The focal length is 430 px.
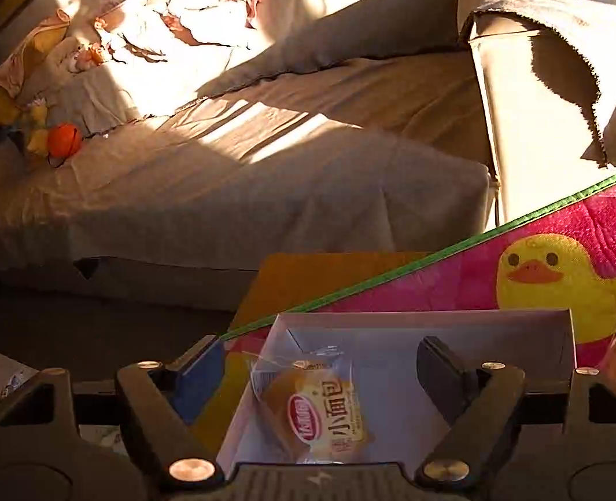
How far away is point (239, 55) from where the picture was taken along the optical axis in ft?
4.05

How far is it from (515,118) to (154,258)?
0.86 meters

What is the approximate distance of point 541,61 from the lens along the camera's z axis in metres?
0.45

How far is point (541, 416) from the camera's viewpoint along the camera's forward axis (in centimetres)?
7.6

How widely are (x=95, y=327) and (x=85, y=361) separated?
0.14m

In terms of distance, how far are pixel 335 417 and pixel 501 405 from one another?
0.19 m

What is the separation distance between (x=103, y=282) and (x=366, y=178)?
100.5 cm

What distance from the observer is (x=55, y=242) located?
120.2cm

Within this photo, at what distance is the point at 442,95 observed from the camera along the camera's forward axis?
2.561 feet

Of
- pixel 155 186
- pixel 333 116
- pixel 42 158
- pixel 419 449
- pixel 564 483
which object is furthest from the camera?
pixel 42 158

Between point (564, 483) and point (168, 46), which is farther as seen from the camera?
point (168, 46)

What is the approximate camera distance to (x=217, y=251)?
915mm

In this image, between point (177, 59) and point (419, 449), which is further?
point (177, 59)

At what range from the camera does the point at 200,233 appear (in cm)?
89.4

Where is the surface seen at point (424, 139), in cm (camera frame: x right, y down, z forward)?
(19.4, -18.4, 68.6)

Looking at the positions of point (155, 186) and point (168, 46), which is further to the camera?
point (168, 46)

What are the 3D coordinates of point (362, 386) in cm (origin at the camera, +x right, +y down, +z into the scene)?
(3.7, 9.3, 28.4)

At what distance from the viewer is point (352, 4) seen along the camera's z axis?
40.17 inches

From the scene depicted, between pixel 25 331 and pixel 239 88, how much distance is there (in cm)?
133.5

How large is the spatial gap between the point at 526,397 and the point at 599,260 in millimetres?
301

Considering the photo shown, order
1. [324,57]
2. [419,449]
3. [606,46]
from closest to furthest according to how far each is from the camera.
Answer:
[419,449] < [606,46] < [324,57]

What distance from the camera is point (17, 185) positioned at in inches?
63.66

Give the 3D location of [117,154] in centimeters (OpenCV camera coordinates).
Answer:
(-61.9, -30.6, 127.9)
